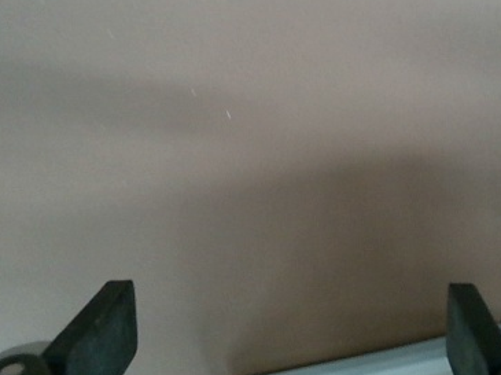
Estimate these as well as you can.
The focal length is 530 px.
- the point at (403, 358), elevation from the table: 16 mm
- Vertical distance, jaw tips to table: 188 mm
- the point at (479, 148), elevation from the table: 0 mm
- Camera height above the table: 322 mm
